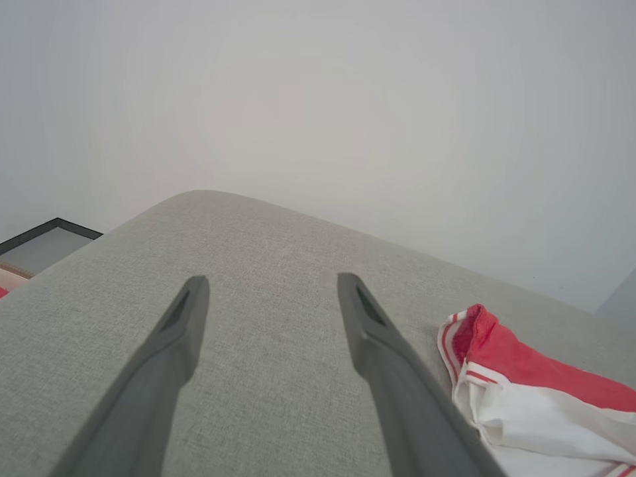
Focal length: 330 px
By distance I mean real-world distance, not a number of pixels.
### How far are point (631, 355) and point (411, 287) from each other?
Point (631, 355) and point (411, 287) sit about 0.266 metres from each other.

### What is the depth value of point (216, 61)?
Looking through the camera, point (216, 61) is about 0.634 metres away.

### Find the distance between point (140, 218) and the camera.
The z-distance from the camera to point (140, 218) is 0.404 metres.

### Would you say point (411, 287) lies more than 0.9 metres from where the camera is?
No.

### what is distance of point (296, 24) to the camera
The distance from the camera to point (296, 24) is 0.586 metres.

